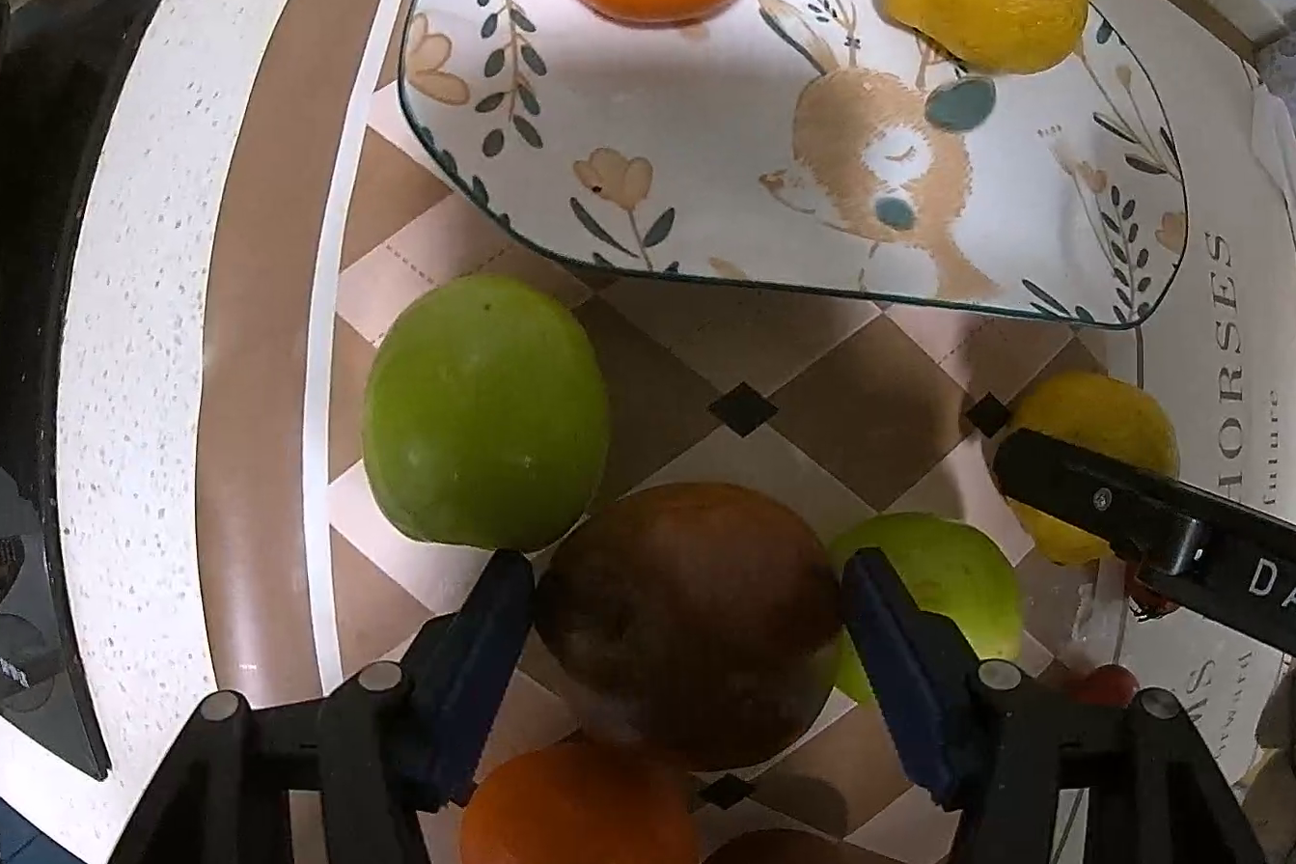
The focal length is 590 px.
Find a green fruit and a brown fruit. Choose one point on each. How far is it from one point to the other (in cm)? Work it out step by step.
Green fruit: at (484, 397), depth ≈ 10.8 cm
Brown fruit: at (688, 601), depth ≈ 10.3 cm
Gap across the image ≈ 5.3 cm
Depth gap = 10.8 - 10.3 = 0.5 cm
Total distance = sqrt(gap across the image^2 + depth gap^2) = sqrt(5.3^2 + 0.5^2) = 5.3 cm
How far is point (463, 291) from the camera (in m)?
0.115
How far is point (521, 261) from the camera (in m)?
0.156
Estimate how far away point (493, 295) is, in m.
0.114
